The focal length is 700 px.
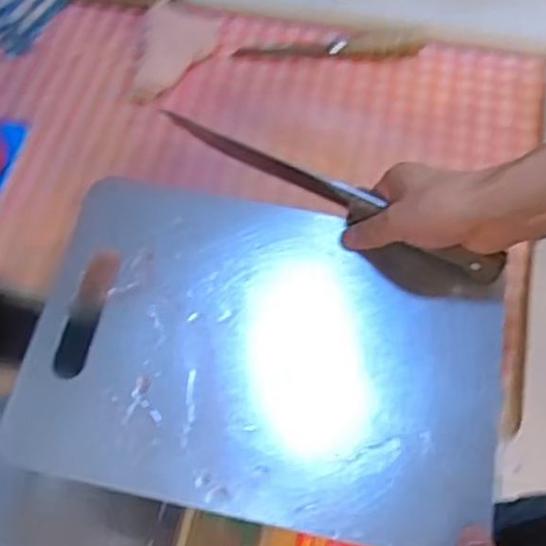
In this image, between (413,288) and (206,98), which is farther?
(206,98)

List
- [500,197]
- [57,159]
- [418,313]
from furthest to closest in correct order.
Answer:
[57,159] → [418,313] → [500,197]

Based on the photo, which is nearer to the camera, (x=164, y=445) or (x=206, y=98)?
(x=164, y=445)

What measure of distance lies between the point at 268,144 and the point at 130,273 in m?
0.259

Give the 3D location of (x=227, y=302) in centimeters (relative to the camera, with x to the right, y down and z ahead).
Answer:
(-3.5, 2.2, 53.6)

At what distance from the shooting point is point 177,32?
0.807 meters

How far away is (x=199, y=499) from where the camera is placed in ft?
1.555

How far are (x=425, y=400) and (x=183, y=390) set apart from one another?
0.565ft

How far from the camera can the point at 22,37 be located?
0.809 meters

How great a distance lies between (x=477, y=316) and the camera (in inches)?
21.17

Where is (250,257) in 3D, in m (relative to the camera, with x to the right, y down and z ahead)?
(-0.018, -0.012, 0.553)

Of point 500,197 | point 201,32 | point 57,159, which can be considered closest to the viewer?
point 500,197

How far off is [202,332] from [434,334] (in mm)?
173

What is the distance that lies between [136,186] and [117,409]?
0.188 m

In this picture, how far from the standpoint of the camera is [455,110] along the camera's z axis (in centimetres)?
75.5

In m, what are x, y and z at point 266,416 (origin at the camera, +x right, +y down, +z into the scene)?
(-0.005, 0.101, 0.502)

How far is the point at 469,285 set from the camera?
547 mm

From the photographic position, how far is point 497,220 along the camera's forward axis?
1.572ft

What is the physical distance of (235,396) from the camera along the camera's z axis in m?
0.507

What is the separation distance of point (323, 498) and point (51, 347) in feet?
0.738

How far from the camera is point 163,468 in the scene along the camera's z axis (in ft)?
1.570

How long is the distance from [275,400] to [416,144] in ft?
1.115
